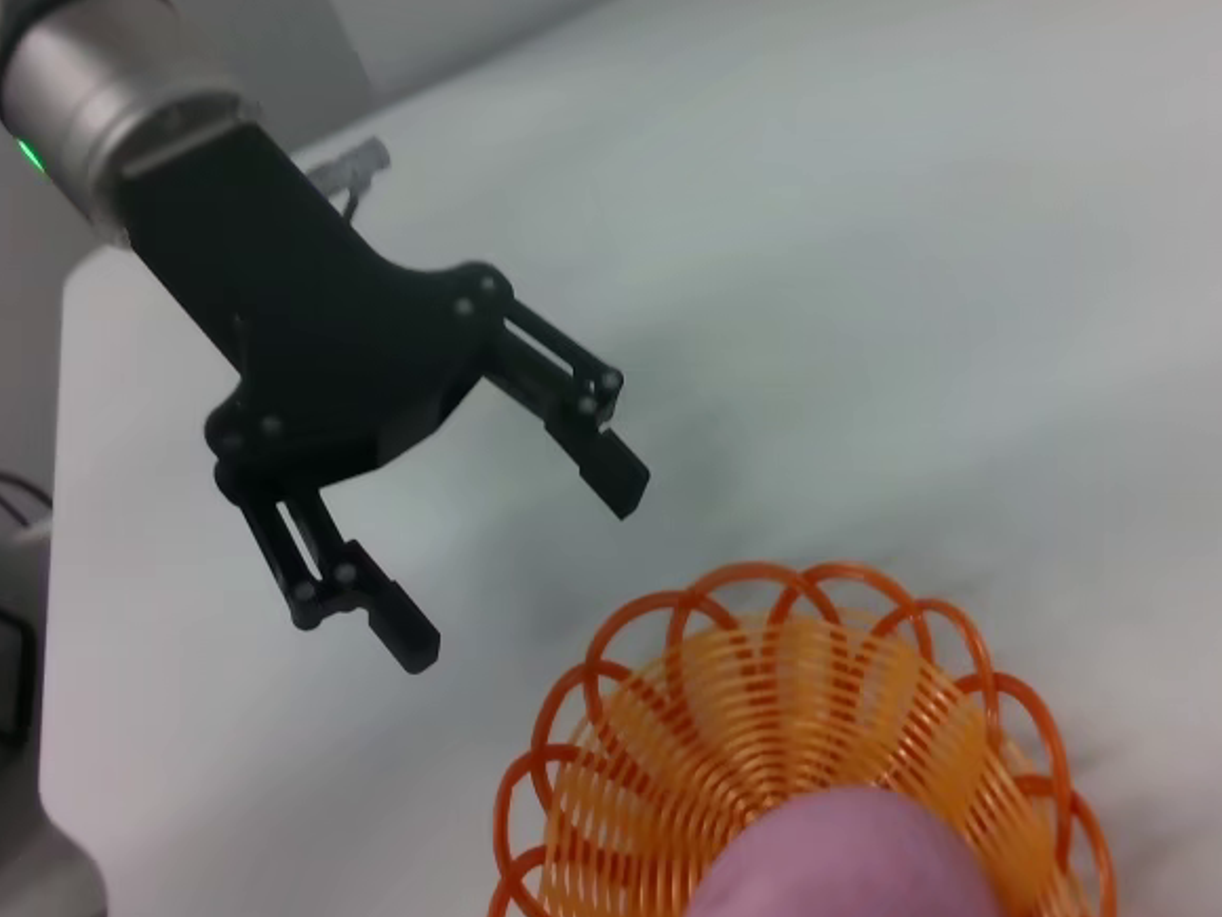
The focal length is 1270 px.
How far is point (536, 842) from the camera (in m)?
0.331
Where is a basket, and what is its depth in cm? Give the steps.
Pixel: (780, 705)
Opposite edges: (531, 745), (1062, 745)
Size in pixels = 1062 - 531 = 531 px
Real size ~ 11.9 cm
Depth = focal length * real size / size in pixels = 1270 * 11.9 / 531 = 28.5 cm
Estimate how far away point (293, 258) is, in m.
0.322
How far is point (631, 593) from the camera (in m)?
0.383
